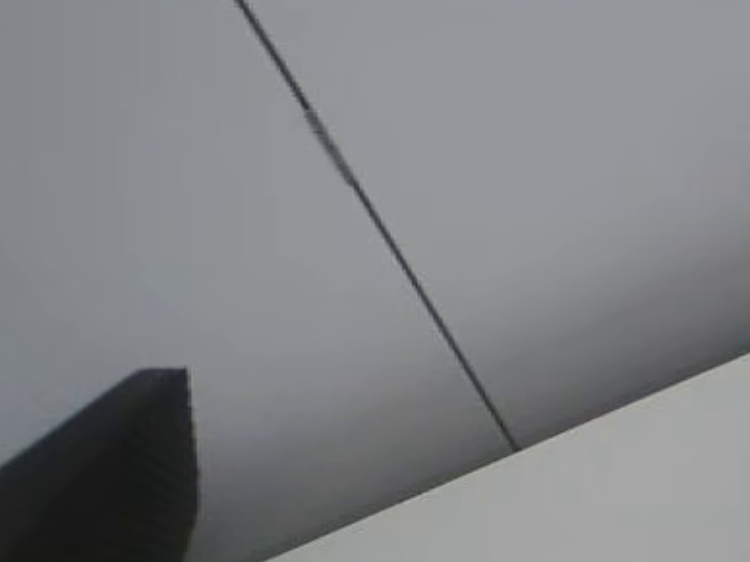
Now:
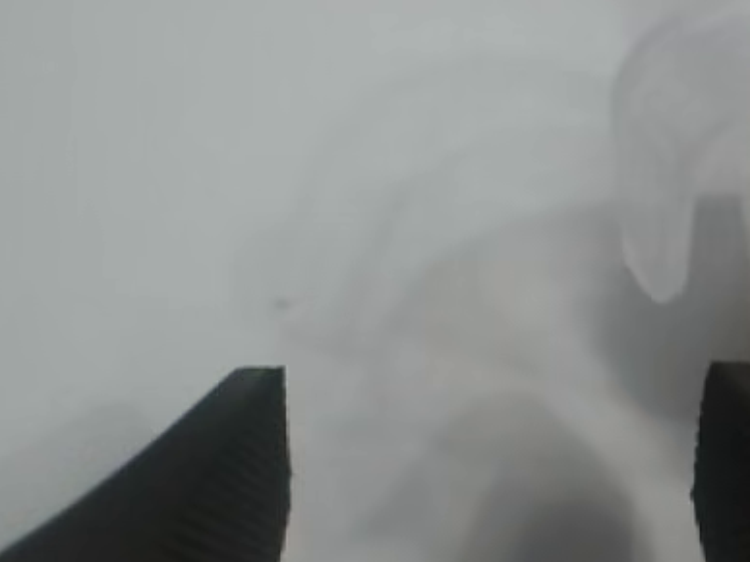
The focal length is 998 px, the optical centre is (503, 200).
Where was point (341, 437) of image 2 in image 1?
out of view
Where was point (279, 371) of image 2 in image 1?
on the gripper
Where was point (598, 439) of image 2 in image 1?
out of view
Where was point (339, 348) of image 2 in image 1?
out of view
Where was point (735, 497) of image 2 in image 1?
on the gripper
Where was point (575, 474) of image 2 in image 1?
out of view
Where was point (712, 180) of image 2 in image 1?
out of view
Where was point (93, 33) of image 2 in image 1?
out of view
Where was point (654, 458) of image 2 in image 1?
out of view
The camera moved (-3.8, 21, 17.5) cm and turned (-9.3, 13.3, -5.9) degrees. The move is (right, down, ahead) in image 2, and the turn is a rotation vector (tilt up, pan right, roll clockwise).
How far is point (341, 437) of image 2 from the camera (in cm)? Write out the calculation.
In image 1: out of view, so can't triangulate
Depth ~ 16.7 cm
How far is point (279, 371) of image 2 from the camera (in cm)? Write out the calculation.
In image 1: it moves with the camera, so can't triangulate
Depth ~ 12.1 cm
